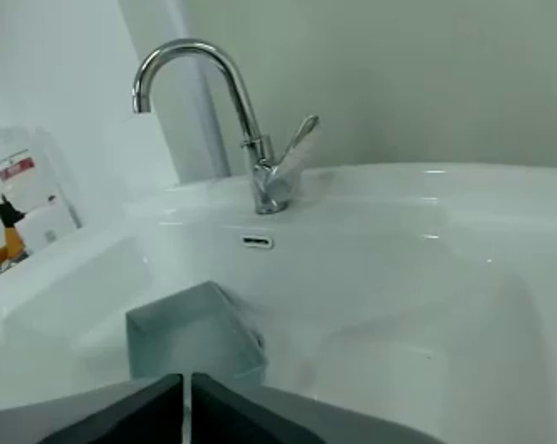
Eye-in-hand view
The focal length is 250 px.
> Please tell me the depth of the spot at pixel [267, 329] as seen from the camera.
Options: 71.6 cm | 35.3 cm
35.3 cm
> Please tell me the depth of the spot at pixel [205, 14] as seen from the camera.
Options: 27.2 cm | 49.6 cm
49.6 cm
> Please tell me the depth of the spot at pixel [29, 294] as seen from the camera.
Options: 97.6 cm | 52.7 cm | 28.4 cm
28.4 cm
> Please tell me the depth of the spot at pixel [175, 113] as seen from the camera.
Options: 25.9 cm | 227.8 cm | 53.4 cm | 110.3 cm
53.4 cm
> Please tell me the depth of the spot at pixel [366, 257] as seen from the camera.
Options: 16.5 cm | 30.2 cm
30.2 cm
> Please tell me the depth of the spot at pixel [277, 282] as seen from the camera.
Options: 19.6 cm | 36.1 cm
36.1 cm
